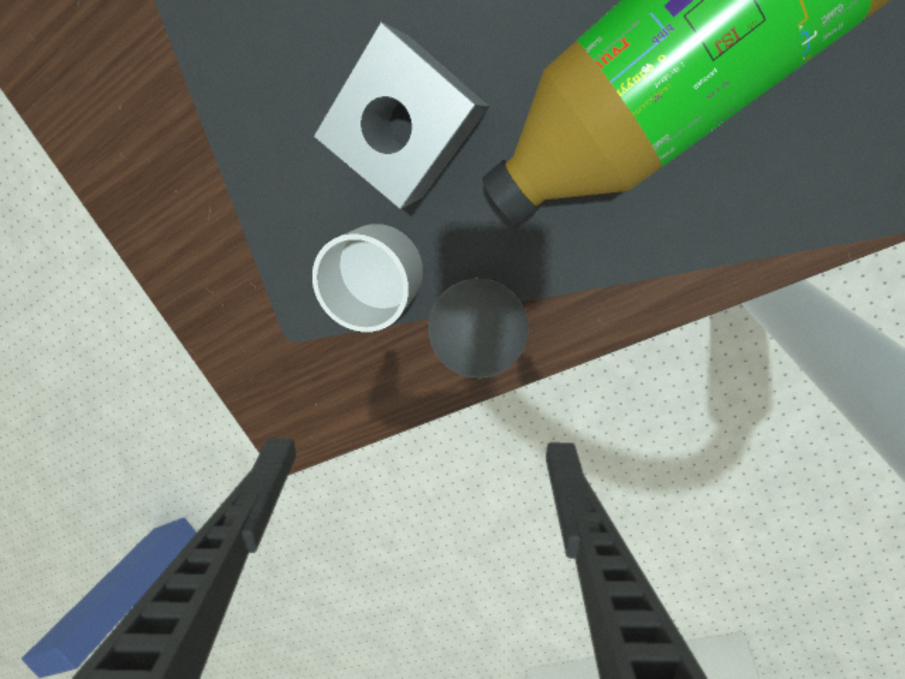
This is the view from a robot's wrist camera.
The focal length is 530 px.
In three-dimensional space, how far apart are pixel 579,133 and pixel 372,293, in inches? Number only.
6
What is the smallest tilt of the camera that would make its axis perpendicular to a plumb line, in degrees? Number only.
65
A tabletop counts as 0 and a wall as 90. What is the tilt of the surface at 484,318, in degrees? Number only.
35
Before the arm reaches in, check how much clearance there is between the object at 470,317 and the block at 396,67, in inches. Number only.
2
